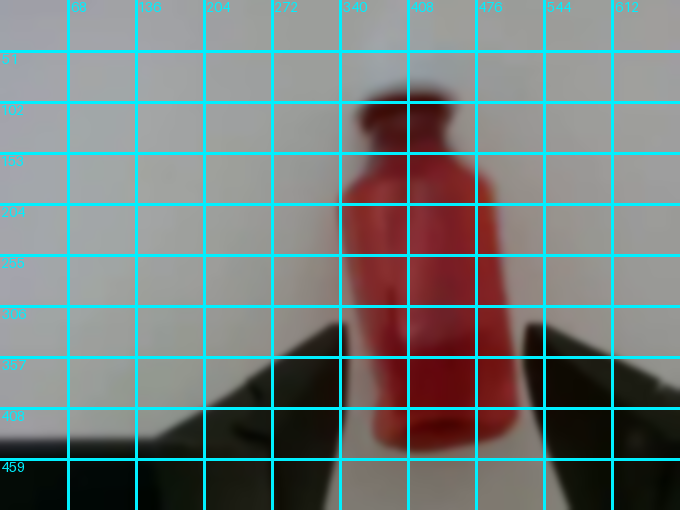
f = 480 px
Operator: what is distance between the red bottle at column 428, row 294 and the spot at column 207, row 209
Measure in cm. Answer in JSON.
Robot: {"estimate_cm": 8.3}
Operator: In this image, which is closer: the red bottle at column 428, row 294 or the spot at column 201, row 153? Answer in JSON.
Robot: {"estimate": "red bottle at column 428, row 294"}
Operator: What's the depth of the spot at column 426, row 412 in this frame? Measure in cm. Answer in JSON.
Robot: {"estimate_cm": 10.2}
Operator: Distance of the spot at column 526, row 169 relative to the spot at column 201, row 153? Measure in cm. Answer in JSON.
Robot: {"estimate_cm": 10.4}
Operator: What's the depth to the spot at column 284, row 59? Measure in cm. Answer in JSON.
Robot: {"estimate_cm": 15.8}
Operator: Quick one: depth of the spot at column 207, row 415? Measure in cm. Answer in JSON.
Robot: {"estimate_cm": 6.7}
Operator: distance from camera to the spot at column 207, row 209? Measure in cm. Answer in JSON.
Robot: {"estimate_cm": 15.4}
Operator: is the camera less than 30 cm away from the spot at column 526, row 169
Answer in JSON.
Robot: {"estimate": true}
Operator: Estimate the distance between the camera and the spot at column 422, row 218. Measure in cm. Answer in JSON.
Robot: {"estimate_cm": 10.3}
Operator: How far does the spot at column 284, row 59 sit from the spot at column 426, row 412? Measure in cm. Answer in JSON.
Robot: {"estimate_cm": 11.8}
